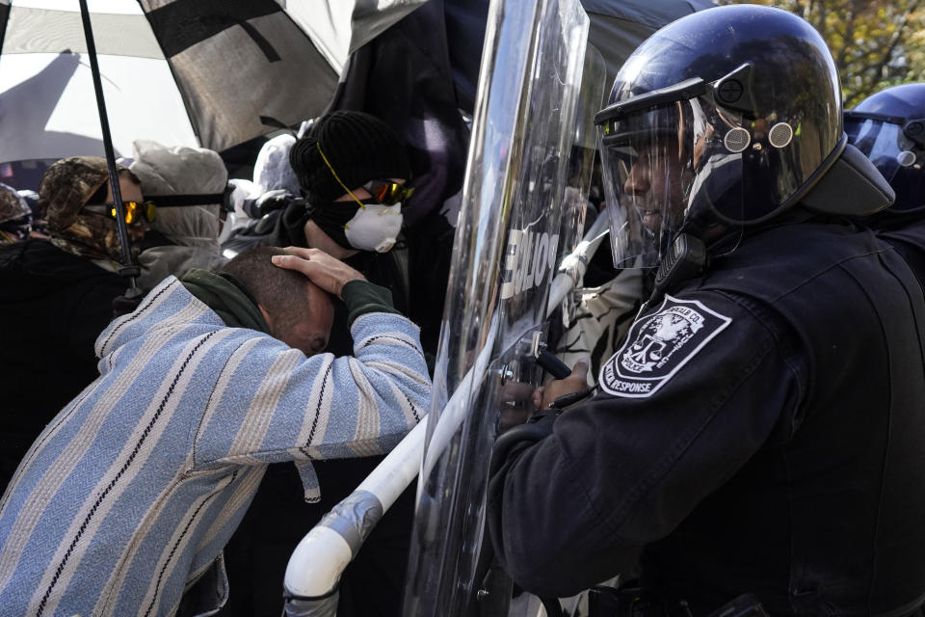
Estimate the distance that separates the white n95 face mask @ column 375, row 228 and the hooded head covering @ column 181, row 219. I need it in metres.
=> The distance from the white n95 face mask @ column 375, row 228 to the hooded head covering @ column 181, row 219 is 0.42 metres.
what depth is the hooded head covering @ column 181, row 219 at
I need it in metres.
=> The camera sees the hooded head covering @ column 181, row 219 at a depth of 2.39 metres.
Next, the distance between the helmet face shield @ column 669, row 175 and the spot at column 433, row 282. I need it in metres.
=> A string stretched from the helmet face shield @ column 669, row 175 to the spot at column 433, row 282 would measure 1.01 metres.
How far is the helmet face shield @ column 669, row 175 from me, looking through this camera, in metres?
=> The helmet face shield @ column 669, row 175 has a depth from the camera of 1.49 metres.
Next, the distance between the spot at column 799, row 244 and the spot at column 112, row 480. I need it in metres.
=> As the crow flies, the spot at column 799, row 244 to the spot at column 112, row 480 is 0.88 metres.
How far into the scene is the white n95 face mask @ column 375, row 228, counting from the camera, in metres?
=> Seen from the camera, the white n95 face mask @ column 375, row 228 lies at a depth of 2.30 metres.
